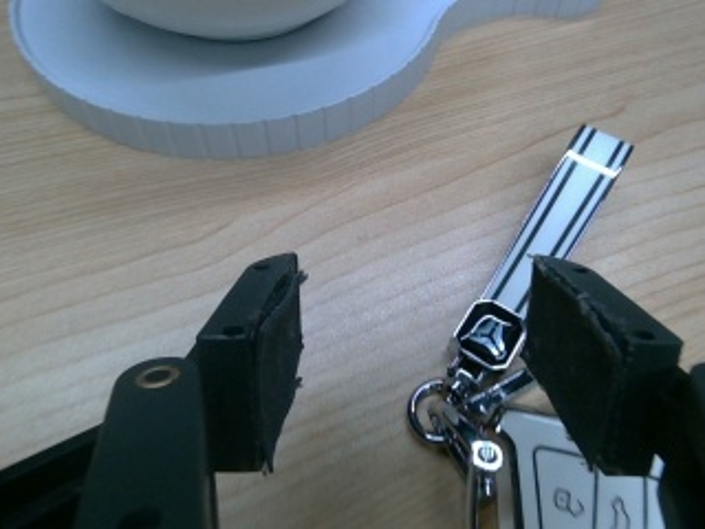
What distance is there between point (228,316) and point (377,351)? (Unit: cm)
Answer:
6.4 cm
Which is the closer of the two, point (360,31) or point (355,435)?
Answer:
point (355,435)
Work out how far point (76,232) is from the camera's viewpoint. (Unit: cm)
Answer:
14.9 cm
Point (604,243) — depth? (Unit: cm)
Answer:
15.1 cm
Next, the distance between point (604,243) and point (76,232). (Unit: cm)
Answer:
16.6 cm
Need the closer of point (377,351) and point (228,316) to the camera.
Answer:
point (228,316)
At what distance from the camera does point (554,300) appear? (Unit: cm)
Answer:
8.8 cm
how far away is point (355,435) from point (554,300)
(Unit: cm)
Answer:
6.1 cm
